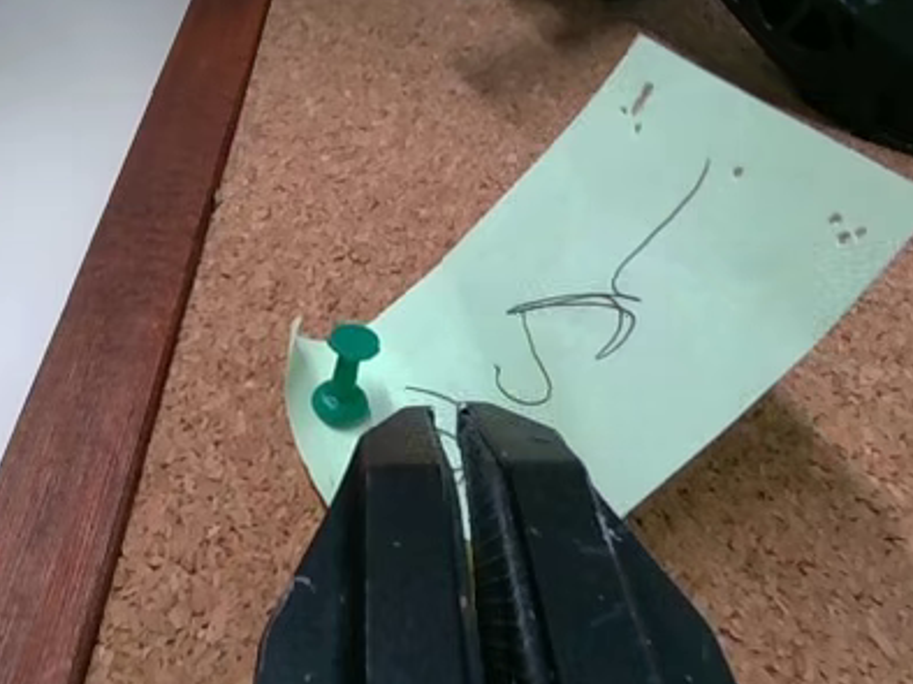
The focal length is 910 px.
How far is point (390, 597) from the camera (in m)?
0.066
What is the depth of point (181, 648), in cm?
9.9
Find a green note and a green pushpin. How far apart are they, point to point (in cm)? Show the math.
Green note: at (624, 293), depth ≈ 12.3 cm
Green pushpin: at (346, 374), depth ≈ 11.7 cm
Gap in the image plane ≈ 3.9 cm
Depth gap = 12.3 − 11.7 = 0.6 cm
Straight-line distance = √(gap in the image plane² + depth gap²) = √(3.9² + 0.6²) = 3.9 cm
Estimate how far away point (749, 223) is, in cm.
11.4
